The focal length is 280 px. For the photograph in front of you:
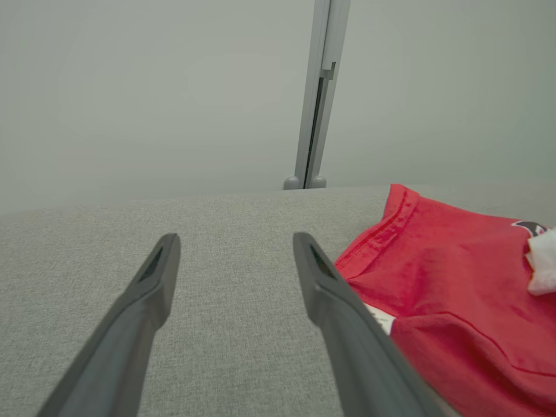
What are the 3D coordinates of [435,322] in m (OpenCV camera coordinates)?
(0.088, 0.064, 0.165)

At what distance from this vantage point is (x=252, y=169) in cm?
71.8

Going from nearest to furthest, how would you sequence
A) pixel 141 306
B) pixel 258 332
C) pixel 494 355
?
pixel 141 306 → pixel 494 355 → pixel 258 332

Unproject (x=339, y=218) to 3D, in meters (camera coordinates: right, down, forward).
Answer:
(0.070, 0.012, 0.339)

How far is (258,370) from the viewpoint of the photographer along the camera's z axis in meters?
0.17

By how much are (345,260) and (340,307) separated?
16.5 centimetres

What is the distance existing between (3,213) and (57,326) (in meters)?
0.68

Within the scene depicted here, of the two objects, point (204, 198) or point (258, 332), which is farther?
point (204, 198)

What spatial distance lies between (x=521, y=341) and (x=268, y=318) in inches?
5.87

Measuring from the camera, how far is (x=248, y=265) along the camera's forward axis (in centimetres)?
25.1

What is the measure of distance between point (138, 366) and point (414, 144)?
2.751 feet

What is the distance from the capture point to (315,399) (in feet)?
0.52

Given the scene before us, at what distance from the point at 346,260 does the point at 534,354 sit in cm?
11.8

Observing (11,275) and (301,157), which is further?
(301,157)

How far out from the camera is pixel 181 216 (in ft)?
1.08

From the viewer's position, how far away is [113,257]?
0.822 ft

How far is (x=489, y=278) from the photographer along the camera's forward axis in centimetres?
19.9

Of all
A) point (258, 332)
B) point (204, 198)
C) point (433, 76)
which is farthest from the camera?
point (433, 76)

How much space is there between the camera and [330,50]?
62.1 cm

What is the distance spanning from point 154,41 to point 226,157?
27.7 cm

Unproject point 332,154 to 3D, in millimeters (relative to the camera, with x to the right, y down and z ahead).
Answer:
(136, -134, 746)

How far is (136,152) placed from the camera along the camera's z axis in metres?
0.63

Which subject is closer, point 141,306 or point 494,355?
point 141,306
